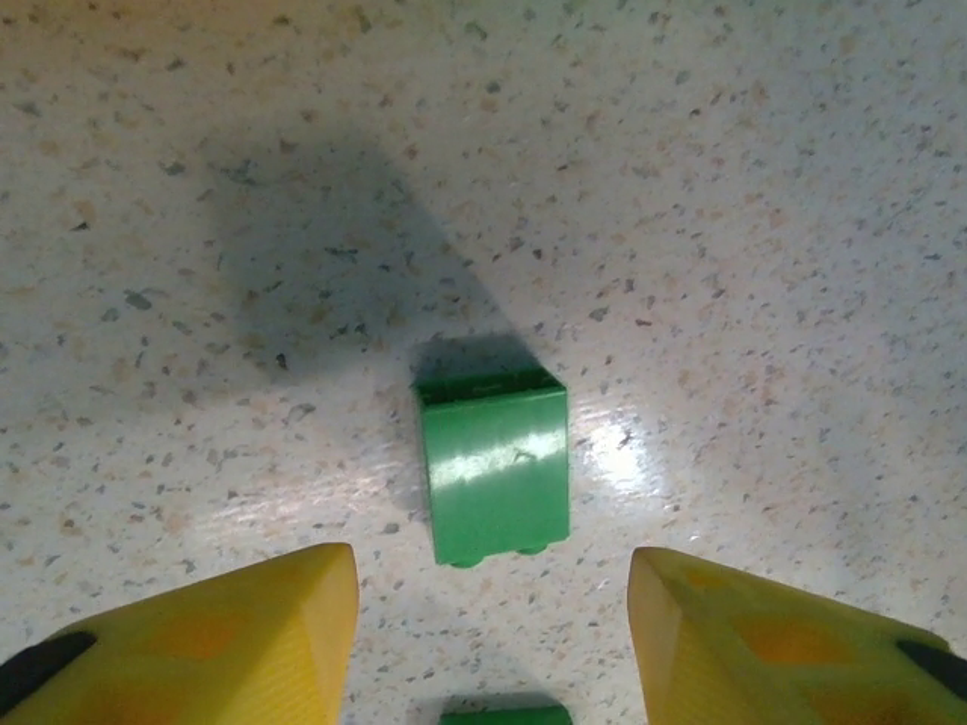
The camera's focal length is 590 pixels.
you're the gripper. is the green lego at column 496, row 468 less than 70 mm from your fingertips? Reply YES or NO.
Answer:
YES
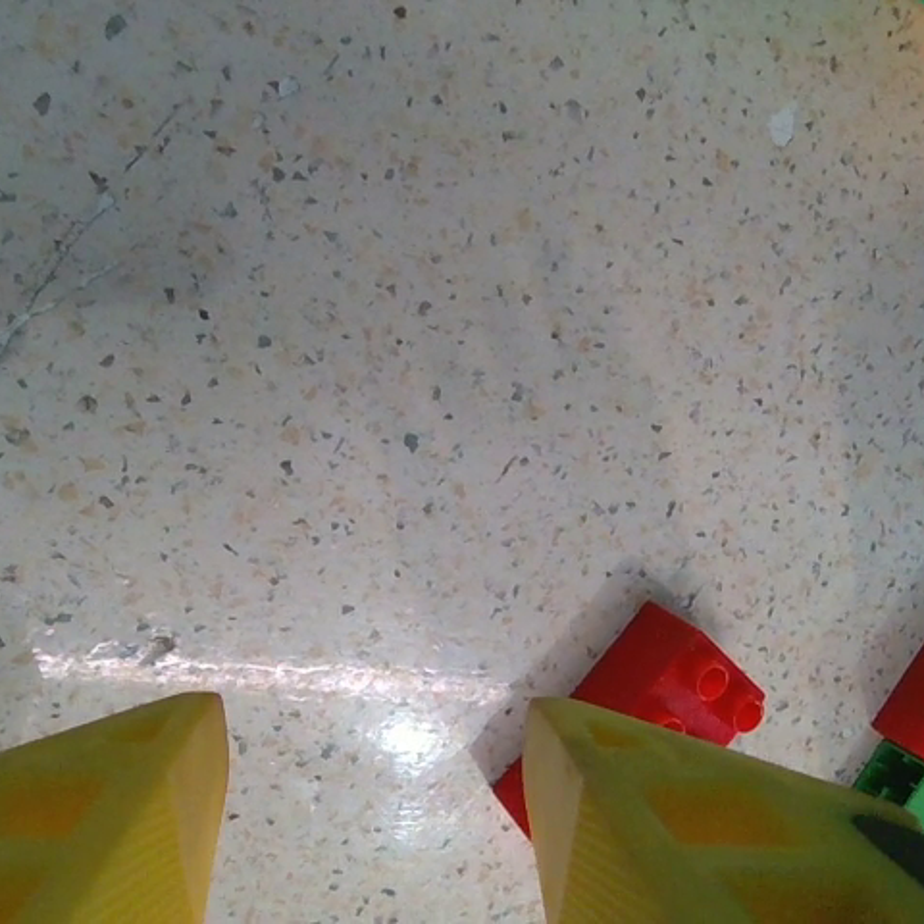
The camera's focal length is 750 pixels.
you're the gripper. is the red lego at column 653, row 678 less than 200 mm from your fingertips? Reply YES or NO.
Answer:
YES
